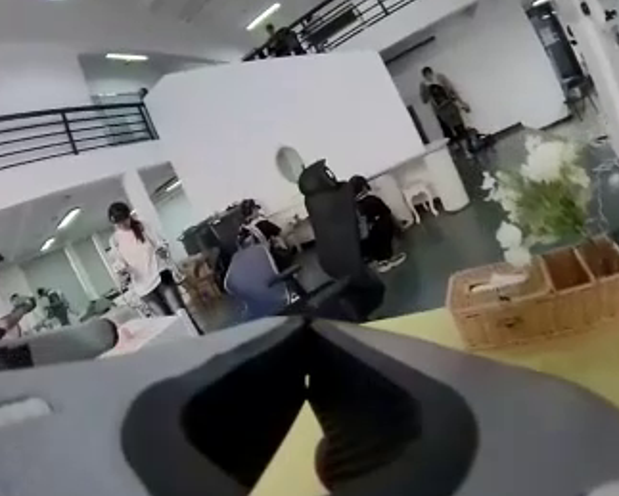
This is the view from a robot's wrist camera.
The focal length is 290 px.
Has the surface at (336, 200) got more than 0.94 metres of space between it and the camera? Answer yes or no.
yes

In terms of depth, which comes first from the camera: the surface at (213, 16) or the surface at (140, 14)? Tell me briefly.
The closer one is the surface at (140, 14).

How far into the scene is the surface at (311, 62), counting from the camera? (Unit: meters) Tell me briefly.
Roughly 3.1 metres.

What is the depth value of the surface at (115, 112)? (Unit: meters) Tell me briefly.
It's roughly 4.2 metres from the lens.

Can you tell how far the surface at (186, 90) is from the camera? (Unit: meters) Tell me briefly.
Somewhere near 3.9 metres.

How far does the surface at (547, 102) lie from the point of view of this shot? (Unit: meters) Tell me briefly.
The depth is 3.9 metres.

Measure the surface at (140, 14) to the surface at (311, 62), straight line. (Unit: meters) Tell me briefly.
About 4.5 metres apart.

